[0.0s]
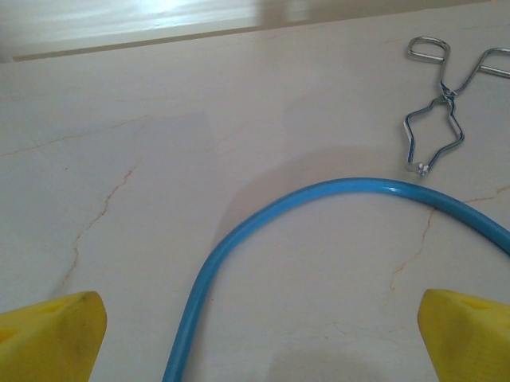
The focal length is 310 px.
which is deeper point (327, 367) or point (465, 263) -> point (465, 263)
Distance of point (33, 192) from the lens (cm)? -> 23
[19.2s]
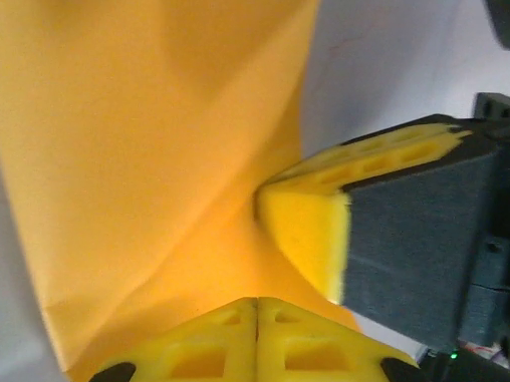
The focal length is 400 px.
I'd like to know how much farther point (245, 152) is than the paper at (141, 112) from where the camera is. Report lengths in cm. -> 3
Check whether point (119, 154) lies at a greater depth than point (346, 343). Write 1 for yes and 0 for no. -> 1
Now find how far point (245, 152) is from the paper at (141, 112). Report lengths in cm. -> 4
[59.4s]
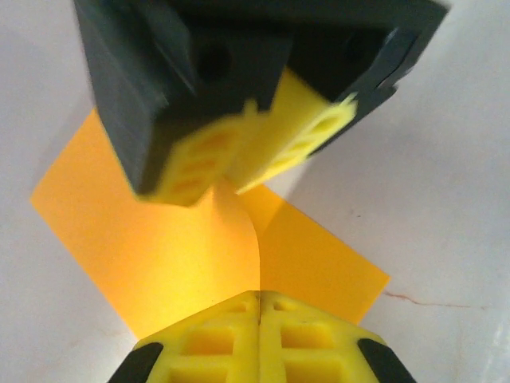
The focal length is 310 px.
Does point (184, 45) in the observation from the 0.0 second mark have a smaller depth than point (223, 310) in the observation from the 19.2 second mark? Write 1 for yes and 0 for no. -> 0
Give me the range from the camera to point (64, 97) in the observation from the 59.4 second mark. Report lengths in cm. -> 22
